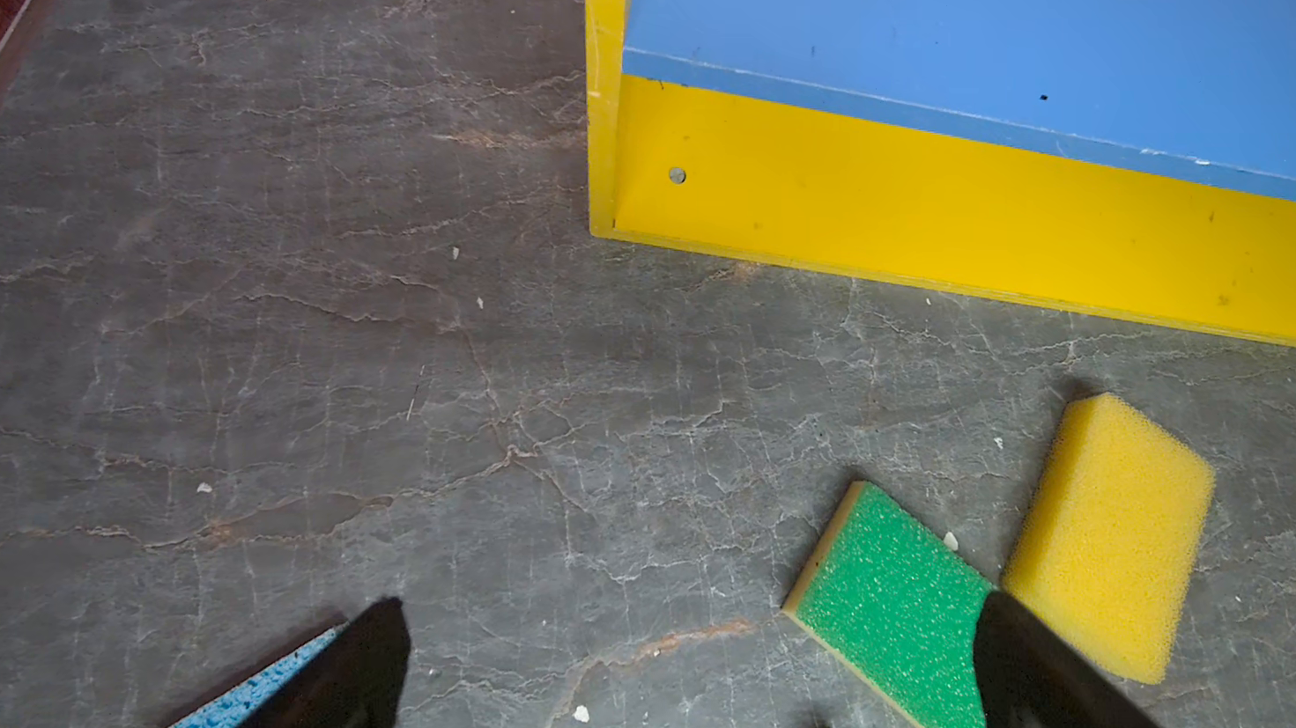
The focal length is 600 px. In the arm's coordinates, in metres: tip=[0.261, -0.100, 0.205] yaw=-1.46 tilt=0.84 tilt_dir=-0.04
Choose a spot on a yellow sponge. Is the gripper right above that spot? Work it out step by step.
Yellow sponge: pixel (1105, 553)
Going straight down, the gripper lands at: (623, 563)
Error right in the picture ≈ 0.229 m
Error up in the picture ≈ 0.003 m
Picture right, in the arm's axes = (cos(yaw), sin(yaw)) = (cos(-1.46), sin(-1.46)) = (0.111, -0.994)
Picture up, in the arm's axes = (-sin(yaw), cos(yaw)) = (0.994, 0.111)
Move = error right · picture right + error up · picture up = 0.229 · (0.111, -0.994) + 0.003 · (0.994, 0.111) = (0.028, -0.227) m
Goal = tip + move = (0.261, -0.100) + (0.028, -0.227) = (0.289, -0.327) m
Distance to move = √(0.028² + (-0.227)²) = 0.229 m
Lined up (within 0.02 m)? 0.229 ≥ 0.02, so no
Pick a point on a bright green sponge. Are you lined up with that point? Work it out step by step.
Bright green sponge: pixel (887, 597)
Going straight down, the gripper lands at: (623, 563)
Error right in the picture ≈ 0.118 m
Error up in the picture ≈ -0.014 m
Picture right, in the arm's axes = (cos(yaw), sin(yaw)) = (cos(-1.46), sin(-1.46)) = (0.111, -0.994)
Picture up, in the arm's axes = (-sin(yaw), cos(yaw)) = (0.994, 0.111)
Move = error right · picture right + error up · picture up = 0.118 · (0.111, -0.994) + (-0.014) · (0.994, 0.111) = (-0.001, -0.119) m
Goal = tip + move = (0.261, -0.100) + (-0.001, -0.119) = (0.260, -0.219) m
Distance to move = √((-0.001)² + (-0.119)²) = 0.119 m
Lined up (within 0.02 m)? 0.119 ≥ 0.02, so no
